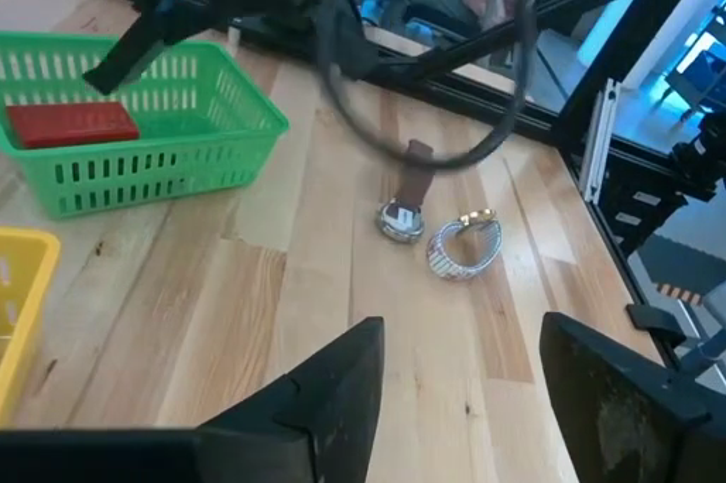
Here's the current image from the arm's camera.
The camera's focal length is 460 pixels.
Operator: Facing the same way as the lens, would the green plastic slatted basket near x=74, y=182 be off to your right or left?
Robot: left
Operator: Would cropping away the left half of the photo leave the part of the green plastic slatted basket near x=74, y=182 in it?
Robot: no
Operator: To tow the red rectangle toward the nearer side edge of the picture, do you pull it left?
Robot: yes
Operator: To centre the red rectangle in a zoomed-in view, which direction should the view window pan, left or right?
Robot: left
